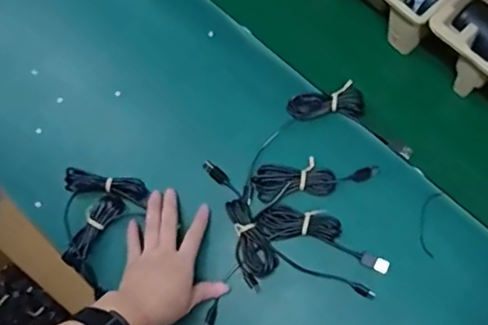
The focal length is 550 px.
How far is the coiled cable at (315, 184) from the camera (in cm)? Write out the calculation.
Opposite edges: (251, 197), (375, 167)
Physical size: about 14.8 cm
Size in pixels = sqrt((375 - 251)^2 + (197 - 167)^2) = 128 px
Depth = focal length * physical size / size in pixels = 550 * 14.8 / 128 = 63.6 cm
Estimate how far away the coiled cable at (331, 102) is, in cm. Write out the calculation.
Opposite edges: (289, 116), (363, 95)
Physical size: about 9.2 cm
Size in pixels = sqrt((363 - 289)^2 + (116 - 95)^2) = 77 px
Depth = focal length * physical size / size in pixels = 550 * 9.2 / 77 = 65.7 cm
